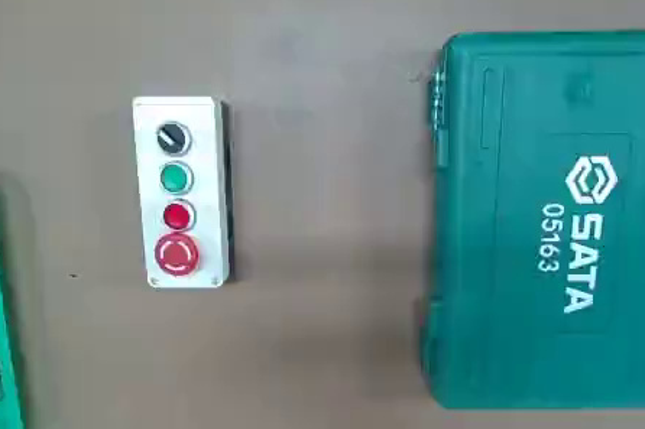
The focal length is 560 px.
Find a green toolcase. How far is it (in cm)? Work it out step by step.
Location: (560, 348)
Endpoints: (578, 408), (589, 31)
Size in pixels = √((589 − 578)² + (408 − 31)²) = 377 px
Physical size ≈ 34.0 cm
Depth = focal length × physical size ÷ size in pixels = 560 × 34.0 ÷ 377 = 50.5 cm
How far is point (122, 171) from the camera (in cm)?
56.1
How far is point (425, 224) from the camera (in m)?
0.571
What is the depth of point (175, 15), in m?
0.520
